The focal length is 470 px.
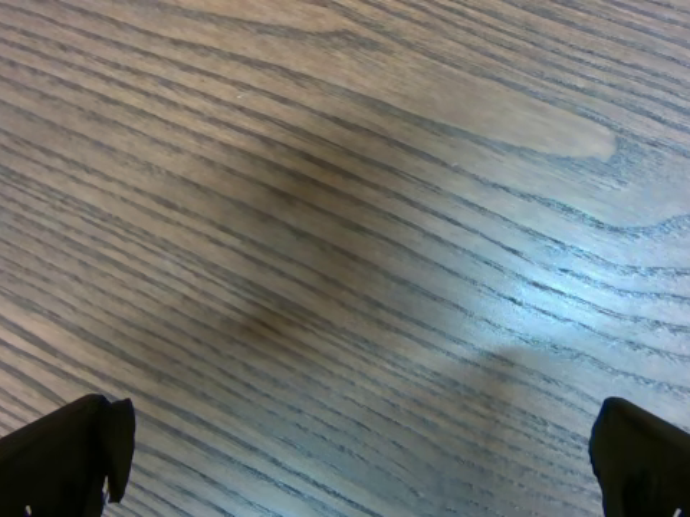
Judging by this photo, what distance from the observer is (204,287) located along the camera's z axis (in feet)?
0.48

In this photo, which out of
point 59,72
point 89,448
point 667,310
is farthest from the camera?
point 59,72

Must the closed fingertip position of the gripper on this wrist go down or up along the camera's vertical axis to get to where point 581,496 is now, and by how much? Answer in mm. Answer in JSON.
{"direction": "down", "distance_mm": 32}

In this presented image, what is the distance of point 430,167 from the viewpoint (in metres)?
0.14

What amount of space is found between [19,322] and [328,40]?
135 mm

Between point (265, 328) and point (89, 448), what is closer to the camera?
point (89, 448)

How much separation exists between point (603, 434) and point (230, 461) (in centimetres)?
10.3

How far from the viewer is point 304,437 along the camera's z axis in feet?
0.46

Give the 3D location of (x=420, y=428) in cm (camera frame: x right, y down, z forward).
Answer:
(2.2, 4.9, 13.5)

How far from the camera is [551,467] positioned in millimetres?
130

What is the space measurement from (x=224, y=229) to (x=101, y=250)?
42 mm

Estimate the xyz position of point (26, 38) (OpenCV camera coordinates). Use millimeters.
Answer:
(-108, -75, 156)

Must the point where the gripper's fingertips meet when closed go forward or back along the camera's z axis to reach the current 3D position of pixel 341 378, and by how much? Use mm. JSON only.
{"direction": "forward", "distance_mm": 44}

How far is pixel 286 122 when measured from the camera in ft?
0.47

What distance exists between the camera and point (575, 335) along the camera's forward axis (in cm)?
13.1

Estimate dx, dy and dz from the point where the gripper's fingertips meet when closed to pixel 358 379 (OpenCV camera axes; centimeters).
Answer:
(0.5, 0.2, 4.3)

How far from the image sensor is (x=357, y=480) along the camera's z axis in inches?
5.39

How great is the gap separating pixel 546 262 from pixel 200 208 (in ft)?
0.34

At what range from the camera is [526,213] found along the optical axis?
13.4 centimetres

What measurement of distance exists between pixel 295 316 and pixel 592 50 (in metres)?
0.12

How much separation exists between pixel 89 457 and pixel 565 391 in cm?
11.8

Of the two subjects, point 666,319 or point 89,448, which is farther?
point 666,319

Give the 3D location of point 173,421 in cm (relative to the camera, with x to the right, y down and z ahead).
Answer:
(-5.4, 5.1, 14.5)

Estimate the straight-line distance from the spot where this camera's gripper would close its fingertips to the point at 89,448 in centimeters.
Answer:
4.7

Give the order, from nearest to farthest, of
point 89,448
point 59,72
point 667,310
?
1. point 89,448
2. point 667,310
3. point 59,72

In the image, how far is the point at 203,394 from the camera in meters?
0.14
